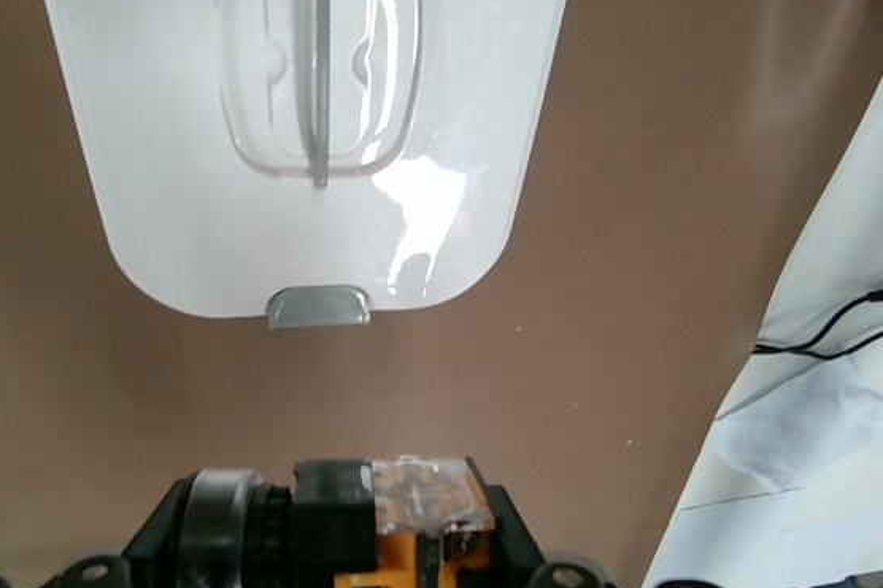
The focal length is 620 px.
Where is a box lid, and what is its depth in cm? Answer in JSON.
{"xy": [169, 147], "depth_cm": 31.0}
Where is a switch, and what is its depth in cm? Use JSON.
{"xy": [391, 549], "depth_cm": 11.7}
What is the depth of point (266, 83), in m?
0.299
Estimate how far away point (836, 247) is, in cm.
63.8
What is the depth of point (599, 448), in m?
0.806
